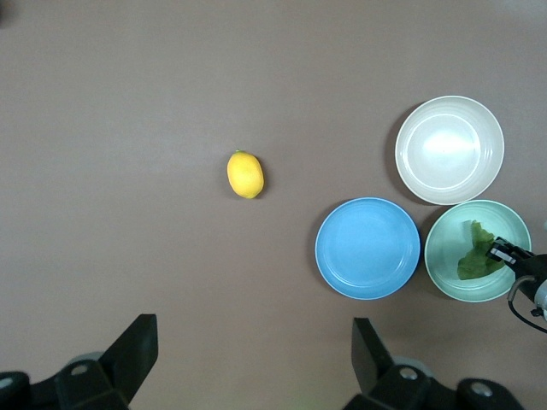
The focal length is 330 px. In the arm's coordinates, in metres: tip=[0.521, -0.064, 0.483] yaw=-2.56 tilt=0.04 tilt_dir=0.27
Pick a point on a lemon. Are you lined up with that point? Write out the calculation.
Lemon: at (245, 175)
Spot straight below the gripper: (279, 221)
Gap right in the image: about -0.057 m
Gap up in the image: about 0.089 m
Image right, in the arm's axes = (cos(yaw), sin(yaw)) = (cos(-2.56), sin(-2.56)) = (-0.836, -0.549)
Image up, in the arm's axes = (-sin(yaw), cos(yaw)) = (0.549, -0.836)
Move = gap right * image right + gap up * image up = -0.057 * (-0.836, -0.549) + 0.089 * (0.549, -0.836) = (0.097, -0.043) m
Target = tip + move = (0.521, -0.064) + (0.097, -0.043) = (0.618, -0.107) m
Length of the move = sqrt(0.097^2 + (-0.043)^2) = 0.106 m
Lined up (within 0.02 m)? 0.106 >= 0.02, so no
